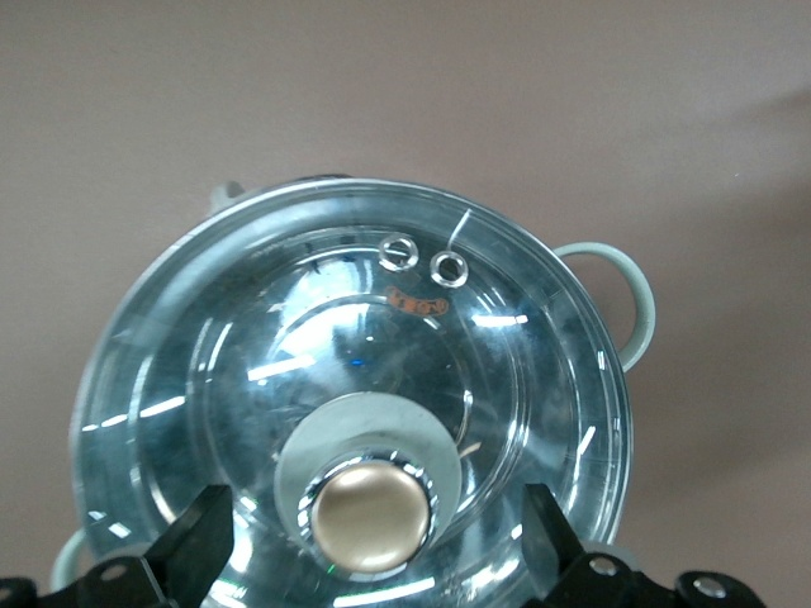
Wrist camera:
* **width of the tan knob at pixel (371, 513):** 3.9 cm
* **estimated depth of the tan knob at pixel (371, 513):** 15.9 cm
